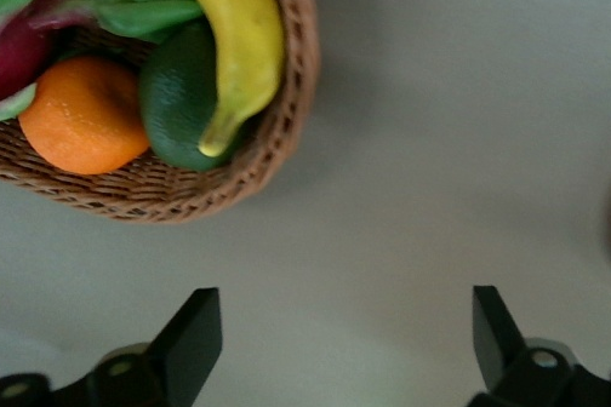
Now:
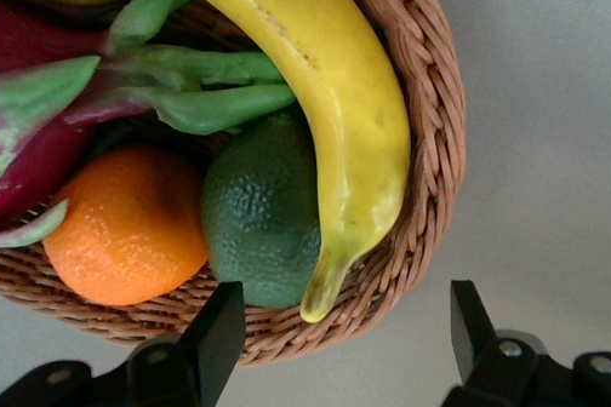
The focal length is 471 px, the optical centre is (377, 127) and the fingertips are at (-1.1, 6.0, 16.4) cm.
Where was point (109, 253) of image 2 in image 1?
[70, 127]
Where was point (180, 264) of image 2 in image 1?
[125, 139]
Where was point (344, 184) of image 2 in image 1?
[232, 63]
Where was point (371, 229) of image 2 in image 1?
[252, 95]
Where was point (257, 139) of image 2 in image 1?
[175, 41]
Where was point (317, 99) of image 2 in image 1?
[212, 6]
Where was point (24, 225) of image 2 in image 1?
[3, 100]
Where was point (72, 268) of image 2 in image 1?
[42, 139]
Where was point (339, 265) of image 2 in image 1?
[228, 118]
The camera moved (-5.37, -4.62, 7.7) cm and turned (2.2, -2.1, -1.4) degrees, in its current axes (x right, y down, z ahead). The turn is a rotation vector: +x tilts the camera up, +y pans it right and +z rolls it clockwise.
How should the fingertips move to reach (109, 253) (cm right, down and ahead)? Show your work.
Same point in image 1: (70, 127)
Lens distortion: small
Corrected for the turn = (70, 127) rotated by (-2.2, 2.1, 1.4) degrees = (94, 138)
Disparity in y = 138 - 253 = -115 px
Pixels from centre = 138 - 127 = 11 px
Depth = (focal length * move down - pixels from centre * move ahead) / disparity = (471 * (-4.62) - 11 * 7.7) / (-115) = (-2176.02 - 84.7) / (-115) = -2260.72 / (-115) = 19.7 cm
Right of the camera = (x - centre x) * depth / focal length = (109 - 377) * 19.7 / 471 = -11.2 cm
Down from the camera = (y - centre y) * depth / focal length = (253 - 127) * 19.7 / 471 = 5.3 cm
Offset = (right, down, depth) - fingertips = (-11.2, 5.3, 19.7) - (-1.1, 6.0, 16.4) = (-10.1, -0.7, 3.3) cm
Between the fingers? no
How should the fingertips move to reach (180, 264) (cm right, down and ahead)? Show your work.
Same point in image 1: (125, 139)
Lens distortion: small
Corrected for the turn = (125, 139) rotated by (-2.2, 2.1, 1.4) degrees = (146, 151)
Disparity in y = 151 - 264 = -113 px
Pixels from centre = 151 - 127 = 24 px
Depth = (focal length * move down - pixels from centre * move ahead) / disparity = (471 * (-4.62) - 24 * 7.7) / (-113) = (-2176.02 - 184.8) / (-113) = -2360.82 / (-113) = 20.9 cm
Right of the camera ≈ -8.9 cm
Down from the camera ≈ 6.1 cm
Offset = (right, down, depth) - fingertips = (-8.9, 6.1, 20.9) - (-1.1, 6.0, 16.4) = (-7.8, 0.1, 4.5) cm
Between the fingers? no
